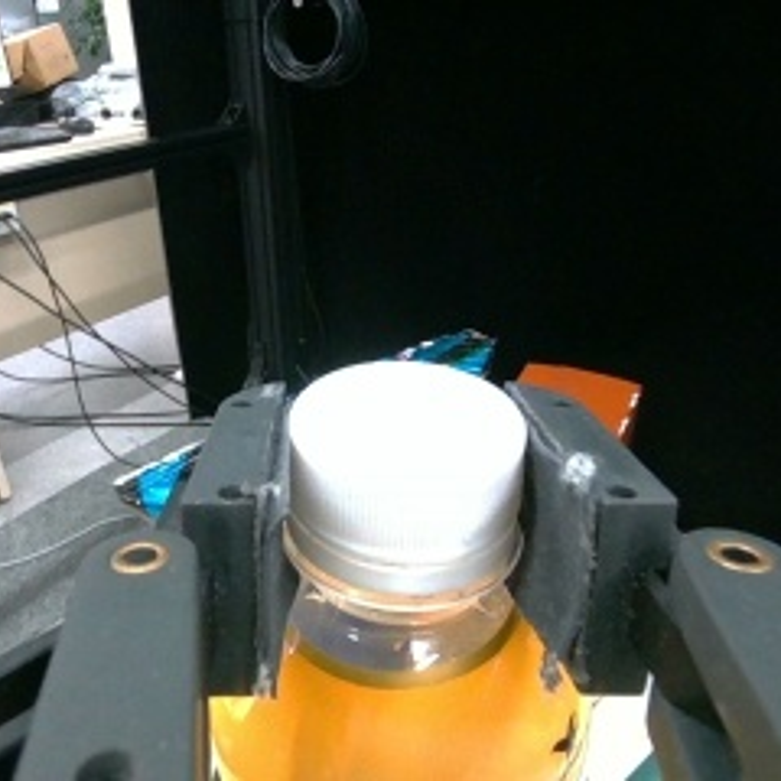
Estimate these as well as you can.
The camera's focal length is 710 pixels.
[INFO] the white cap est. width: 1.1in.
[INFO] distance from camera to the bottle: 3.5in.
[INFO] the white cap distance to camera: 3.6in.
